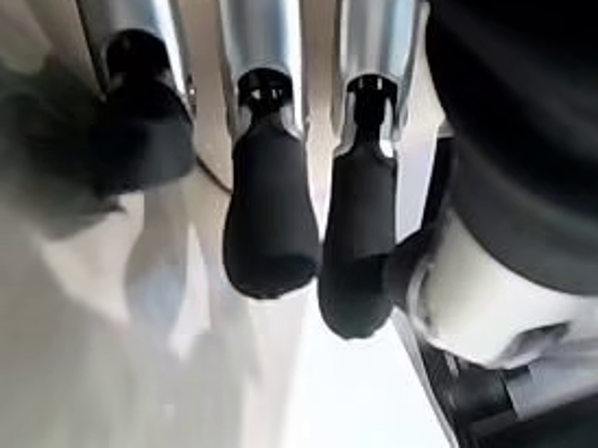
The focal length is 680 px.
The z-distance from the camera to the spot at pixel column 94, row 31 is 12.0 centimetres.
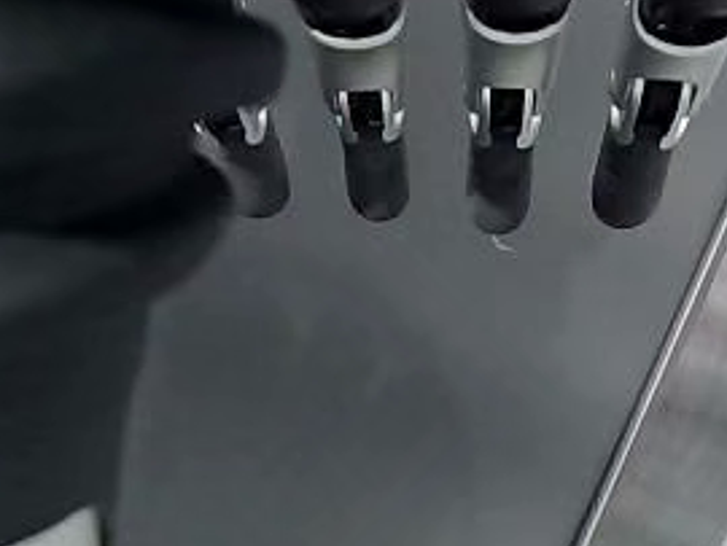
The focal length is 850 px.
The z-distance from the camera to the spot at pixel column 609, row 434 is 41.0 centimetres.
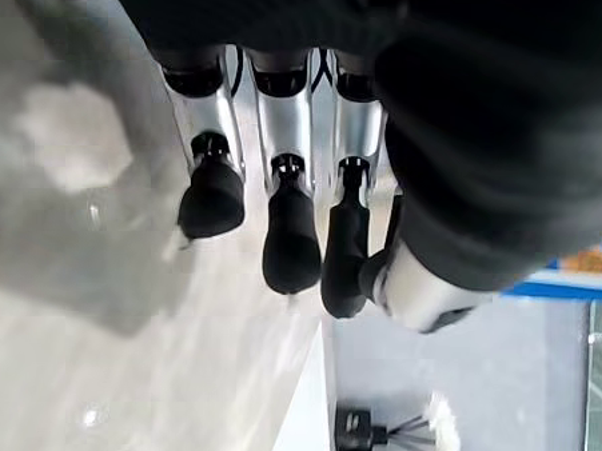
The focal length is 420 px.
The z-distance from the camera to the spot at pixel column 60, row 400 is 9.7 centimetres.
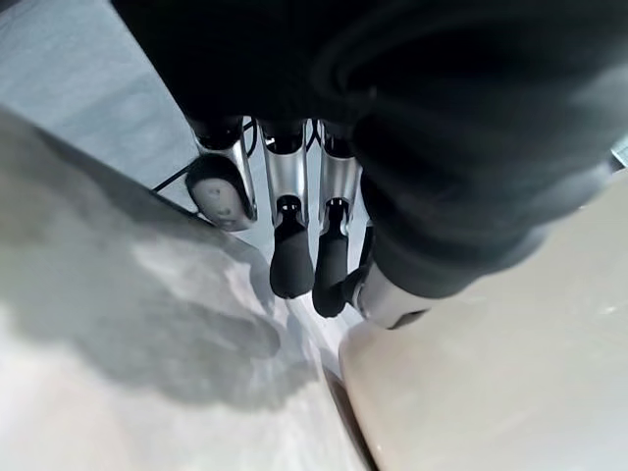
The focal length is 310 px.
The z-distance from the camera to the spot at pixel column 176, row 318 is 8.0 centimetres.
